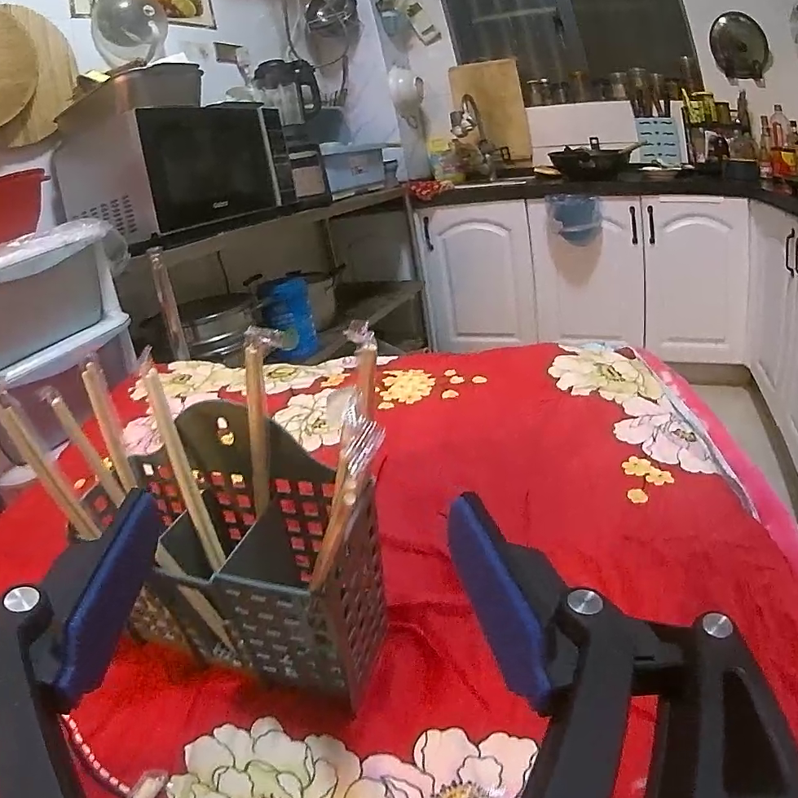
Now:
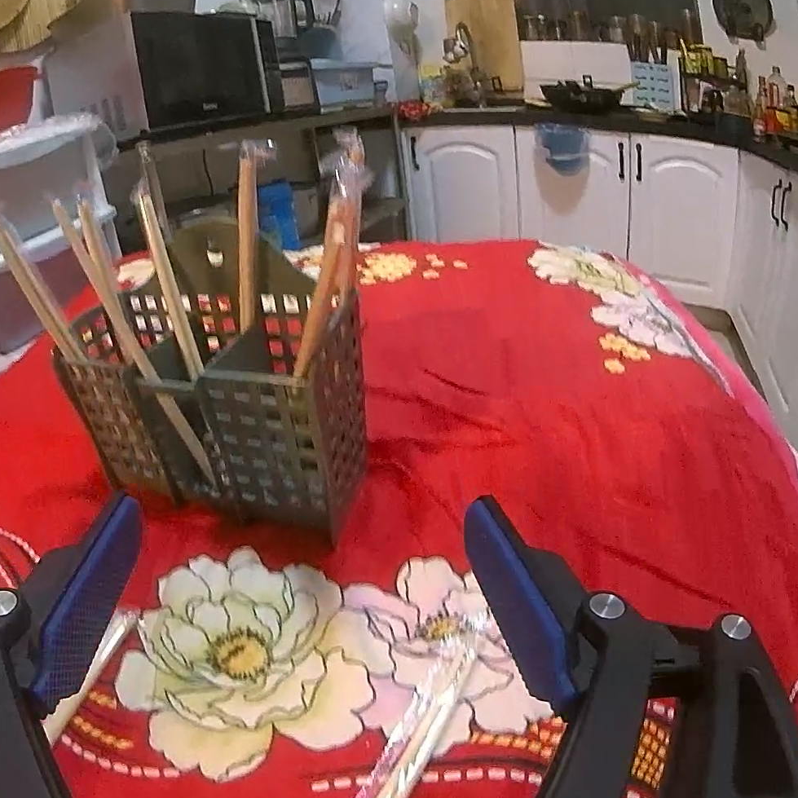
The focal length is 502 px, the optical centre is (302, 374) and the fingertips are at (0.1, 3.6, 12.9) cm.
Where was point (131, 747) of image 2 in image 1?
out of view
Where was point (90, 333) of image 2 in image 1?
[105, 504]
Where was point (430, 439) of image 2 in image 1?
[450, 602]
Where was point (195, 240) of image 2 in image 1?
[204, 421]
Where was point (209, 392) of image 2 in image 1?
[225, 591]
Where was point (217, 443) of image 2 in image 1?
[236, 628]
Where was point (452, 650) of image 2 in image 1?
out of view
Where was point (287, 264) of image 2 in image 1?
[300, 447]
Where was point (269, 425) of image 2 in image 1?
[287, 623]
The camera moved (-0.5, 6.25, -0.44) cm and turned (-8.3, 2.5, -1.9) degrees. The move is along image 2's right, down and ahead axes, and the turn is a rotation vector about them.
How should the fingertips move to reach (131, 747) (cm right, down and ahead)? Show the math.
Match in image 1: out of view, so can't triangulate
Estimated depth ~ 16.7 cm
Right of the camera ~ -7.6 cm
Down from the camera ~ 16.5 cm
From the fingertips = (right, down, depth) - fingertips = (-7.6, 16.5, 16.7) - (0.1, 3.6, 12.9) = (-7.7, 12.9, 3.8) cm
Between the fingers? no
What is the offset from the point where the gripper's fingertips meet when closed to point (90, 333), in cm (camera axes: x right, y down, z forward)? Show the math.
Match in image 1: (105, 504)
Lens distortion: too large to triangulate
Estimated depth ~ 30.6 cm
Right of the camera ~ -13.8 cm
Down from the camera ~ -2.6 cm
From the fingertips = (right, down, depth) - fingertips = (-13.8, -2.6, 30.6) - (0.1, 3.6, 12.9) = (-13.9, -6.2, 17.7) cm
Between the fingers? no
